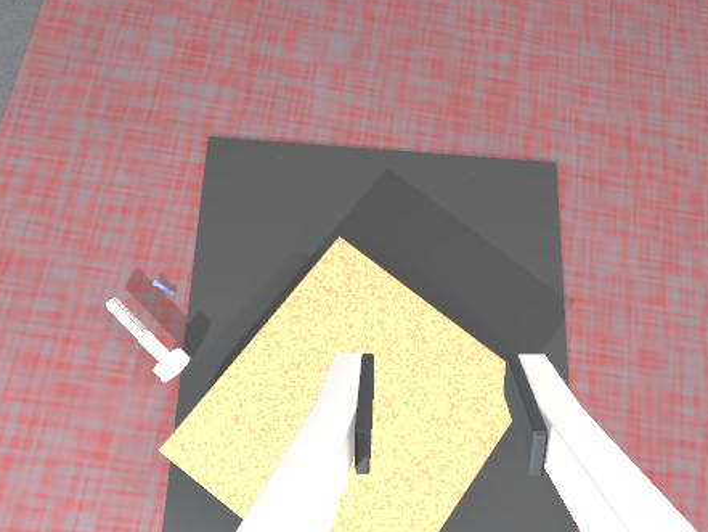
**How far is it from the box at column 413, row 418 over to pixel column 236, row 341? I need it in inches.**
5.7 in

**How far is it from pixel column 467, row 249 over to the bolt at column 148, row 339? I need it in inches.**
9.9 in

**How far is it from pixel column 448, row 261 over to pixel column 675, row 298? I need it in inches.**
7.6 in

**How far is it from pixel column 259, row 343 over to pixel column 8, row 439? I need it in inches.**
7.4 in

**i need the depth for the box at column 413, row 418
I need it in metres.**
0.390 m

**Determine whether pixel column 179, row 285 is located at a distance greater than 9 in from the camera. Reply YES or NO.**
YES

